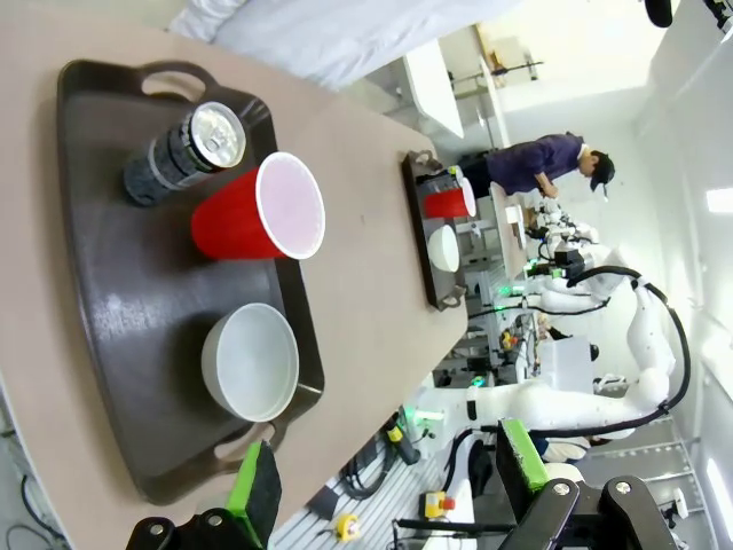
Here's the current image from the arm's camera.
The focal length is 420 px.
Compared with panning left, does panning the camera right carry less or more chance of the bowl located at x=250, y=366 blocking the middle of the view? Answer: less
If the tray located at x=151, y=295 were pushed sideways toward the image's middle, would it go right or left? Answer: right
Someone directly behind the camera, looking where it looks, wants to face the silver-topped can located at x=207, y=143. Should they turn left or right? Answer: left
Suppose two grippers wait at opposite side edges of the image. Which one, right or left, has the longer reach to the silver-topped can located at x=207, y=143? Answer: right
